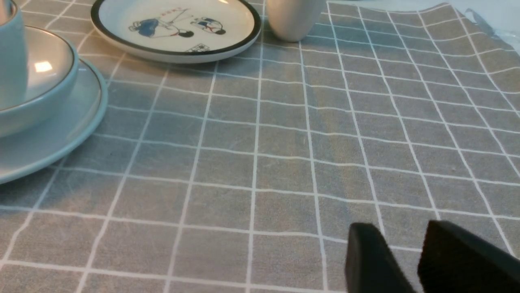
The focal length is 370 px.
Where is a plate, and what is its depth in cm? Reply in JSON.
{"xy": [167, 31], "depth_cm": 43.3}
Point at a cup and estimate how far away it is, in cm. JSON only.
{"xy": [293, 14], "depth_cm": 43.3}
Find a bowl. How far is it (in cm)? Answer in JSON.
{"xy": [53, 58], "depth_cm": 31.0}
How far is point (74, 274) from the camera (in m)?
0.22
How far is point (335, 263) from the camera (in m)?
0.25
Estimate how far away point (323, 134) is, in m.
0.35
